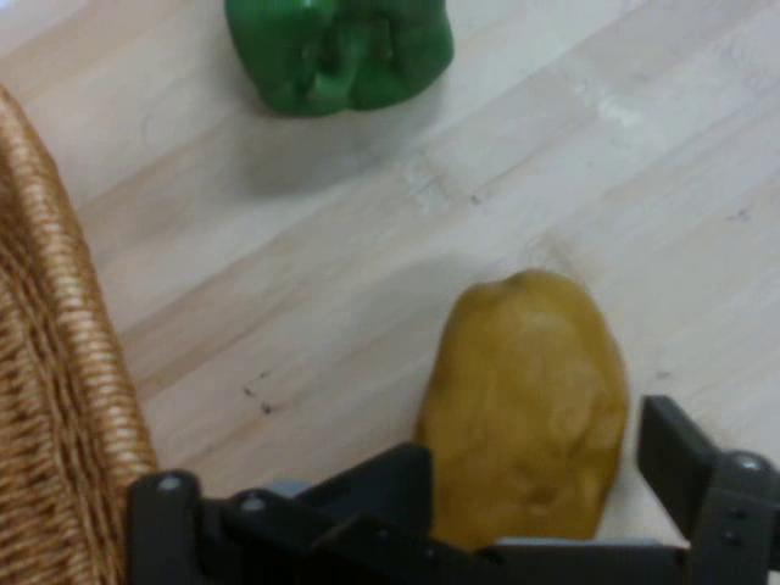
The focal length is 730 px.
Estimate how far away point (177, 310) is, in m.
0.247
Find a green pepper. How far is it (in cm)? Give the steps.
Pixel: (321, 57)
Edge pixels: (240, 57), (452, 57)
Apparent size = 452 − 240 = 212 px
True size ≈ 6.8 cm
Depth = focal length × true size ÷ apparent size = 730 × 6.8 ÷ 212 = 23.4 cm
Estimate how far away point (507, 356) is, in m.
0.175
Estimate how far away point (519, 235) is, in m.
0.241
